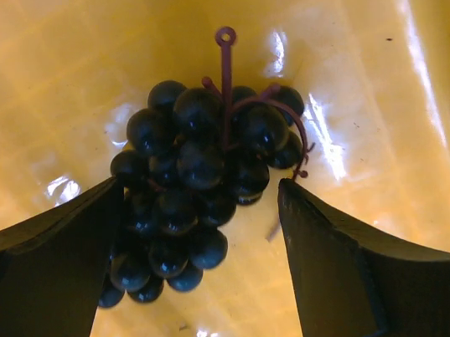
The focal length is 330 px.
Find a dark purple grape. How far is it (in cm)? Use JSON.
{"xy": [150, 132], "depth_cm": 12.2}
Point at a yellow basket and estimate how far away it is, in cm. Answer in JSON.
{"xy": [64, 32], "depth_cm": 13.7}
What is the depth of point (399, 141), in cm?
14.7
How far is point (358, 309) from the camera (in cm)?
6.9
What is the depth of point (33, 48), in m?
0.141
